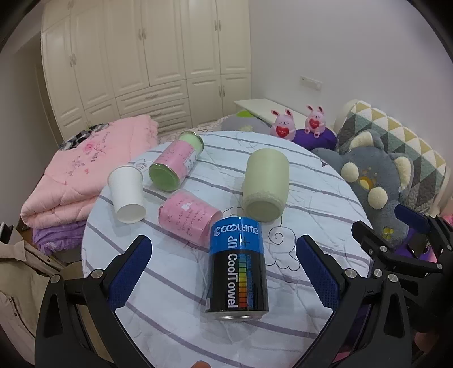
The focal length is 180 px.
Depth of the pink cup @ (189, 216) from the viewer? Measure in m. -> I'd estimate 0.213m.
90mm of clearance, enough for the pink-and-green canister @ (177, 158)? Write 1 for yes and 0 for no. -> 1
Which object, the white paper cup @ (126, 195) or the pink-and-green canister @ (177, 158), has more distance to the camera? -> Looks like the pink-and-green canister.
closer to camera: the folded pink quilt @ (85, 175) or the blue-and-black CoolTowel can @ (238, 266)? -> The nearer one is the blue-and-black CoolTowel can.
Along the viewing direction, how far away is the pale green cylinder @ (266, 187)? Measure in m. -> Maybe 0.234m.
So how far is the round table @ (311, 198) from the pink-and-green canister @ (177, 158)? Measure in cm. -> About 25.5cm.
